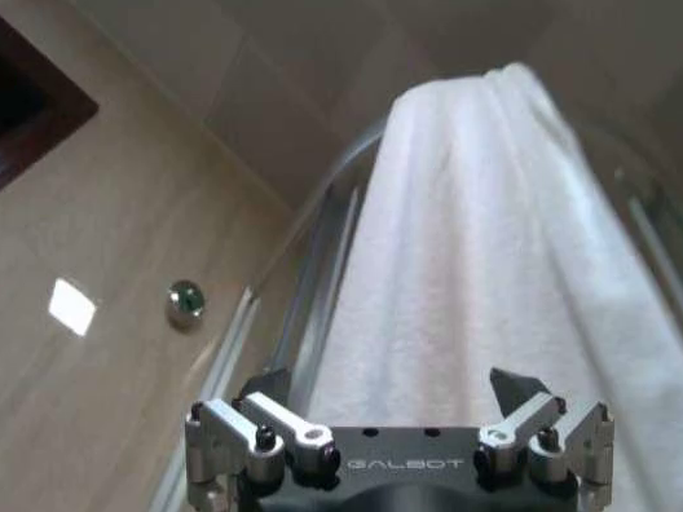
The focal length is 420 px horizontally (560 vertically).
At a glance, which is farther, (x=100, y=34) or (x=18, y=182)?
(x=100, y=34)

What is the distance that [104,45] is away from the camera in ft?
4.123

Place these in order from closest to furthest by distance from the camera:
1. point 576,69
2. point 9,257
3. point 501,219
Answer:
point 501,219 < point 9,257 < point 576,69

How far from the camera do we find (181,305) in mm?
1015

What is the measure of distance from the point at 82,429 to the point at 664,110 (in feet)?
4.811

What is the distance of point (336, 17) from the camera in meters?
1.111

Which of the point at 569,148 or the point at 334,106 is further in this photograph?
the point at 334,106

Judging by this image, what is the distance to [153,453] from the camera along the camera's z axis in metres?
0.849

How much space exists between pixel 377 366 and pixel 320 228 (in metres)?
0.467

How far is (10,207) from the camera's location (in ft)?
2.963

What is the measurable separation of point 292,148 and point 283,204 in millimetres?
164

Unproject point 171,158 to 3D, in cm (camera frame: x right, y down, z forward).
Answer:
(-47.4, -20.5, 121.9)

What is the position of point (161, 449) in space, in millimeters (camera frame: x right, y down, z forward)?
(-352, 284, 862)

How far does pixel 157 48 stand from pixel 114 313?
24.68 inches

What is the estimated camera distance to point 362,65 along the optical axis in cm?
116.0

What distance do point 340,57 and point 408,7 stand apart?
0.207 meters

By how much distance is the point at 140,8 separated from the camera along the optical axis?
1.199m

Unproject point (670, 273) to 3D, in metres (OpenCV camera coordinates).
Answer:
(0.512, 0.020, 0.627)

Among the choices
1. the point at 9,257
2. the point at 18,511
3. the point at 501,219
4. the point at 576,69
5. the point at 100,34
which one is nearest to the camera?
the point at 501,219

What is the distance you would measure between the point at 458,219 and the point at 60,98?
1048 mm

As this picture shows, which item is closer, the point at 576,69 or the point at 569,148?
the point at 569,148

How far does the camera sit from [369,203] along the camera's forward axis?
0.592m

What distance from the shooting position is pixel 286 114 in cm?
126.8
